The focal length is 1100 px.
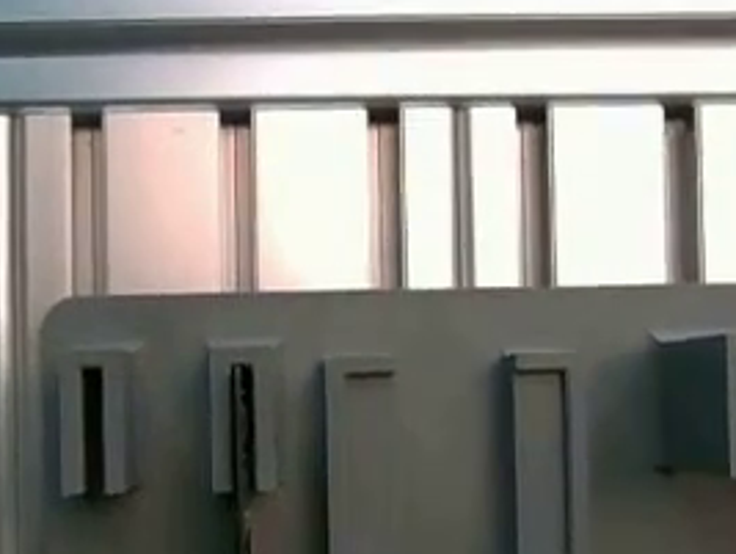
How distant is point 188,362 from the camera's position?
280 millimetres

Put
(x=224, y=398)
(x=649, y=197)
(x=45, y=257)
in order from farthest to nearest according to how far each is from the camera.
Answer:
(x=649, y=197) > (x=45, y=257) > (x=224, y=398)

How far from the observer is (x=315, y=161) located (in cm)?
29.5

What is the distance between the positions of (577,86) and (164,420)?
14.2 cm

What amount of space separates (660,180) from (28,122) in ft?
0.56

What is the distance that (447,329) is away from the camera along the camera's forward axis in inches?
11.33

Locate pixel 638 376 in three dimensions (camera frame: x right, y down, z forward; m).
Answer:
(0.070, 0.026, 0.293)

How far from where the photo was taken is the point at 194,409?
279 millimetres

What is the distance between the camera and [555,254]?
0.30 metres

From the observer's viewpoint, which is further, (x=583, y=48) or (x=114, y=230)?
(x=583, y=48)

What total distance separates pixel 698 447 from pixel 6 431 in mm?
174

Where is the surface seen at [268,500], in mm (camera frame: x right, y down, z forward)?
(-26, 58, 279)

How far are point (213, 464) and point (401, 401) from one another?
0.05m

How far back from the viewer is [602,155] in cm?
30.4

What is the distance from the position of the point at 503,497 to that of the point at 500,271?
6.0 cm

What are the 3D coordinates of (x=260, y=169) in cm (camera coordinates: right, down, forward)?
(-2.9, -2.8, 29.3)

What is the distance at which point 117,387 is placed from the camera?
0.26 m

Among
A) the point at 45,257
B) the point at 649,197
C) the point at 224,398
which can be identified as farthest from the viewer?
the point at 649,197

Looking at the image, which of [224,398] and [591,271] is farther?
[591,271]

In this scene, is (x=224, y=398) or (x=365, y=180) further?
(x=365, y=180)

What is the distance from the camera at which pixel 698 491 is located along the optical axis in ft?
0.96

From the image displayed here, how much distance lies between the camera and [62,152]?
0.29 m
